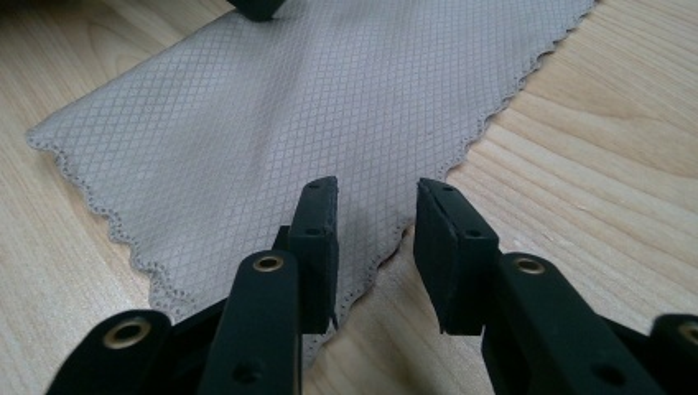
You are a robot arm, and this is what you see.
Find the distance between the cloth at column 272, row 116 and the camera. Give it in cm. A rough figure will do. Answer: 14 centimetres
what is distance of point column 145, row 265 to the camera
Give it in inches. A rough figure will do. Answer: 4 inches
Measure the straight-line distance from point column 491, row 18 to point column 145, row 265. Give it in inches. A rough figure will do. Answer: 7 inches
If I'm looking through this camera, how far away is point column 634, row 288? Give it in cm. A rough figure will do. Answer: 10 centimetres
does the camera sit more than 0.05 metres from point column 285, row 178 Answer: yes
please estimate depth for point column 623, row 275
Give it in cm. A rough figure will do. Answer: 11 centimetres
